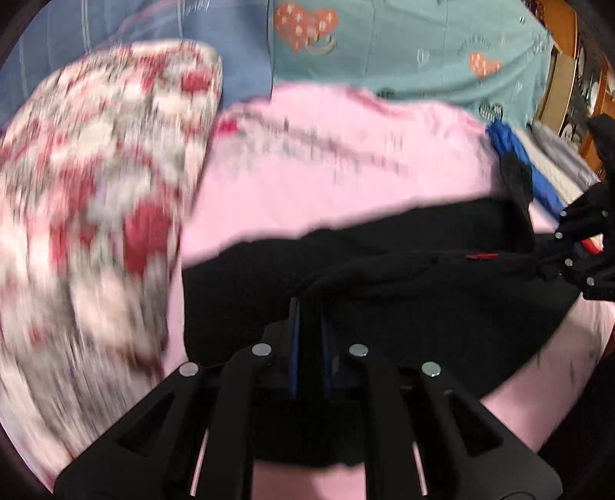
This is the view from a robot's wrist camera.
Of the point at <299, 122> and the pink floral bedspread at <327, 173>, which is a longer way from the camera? the point at <299, 122>
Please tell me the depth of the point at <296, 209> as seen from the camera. 28.4 cm
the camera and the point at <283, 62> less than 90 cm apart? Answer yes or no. yes
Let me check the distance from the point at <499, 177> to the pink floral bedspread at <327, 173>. 46.5 cm
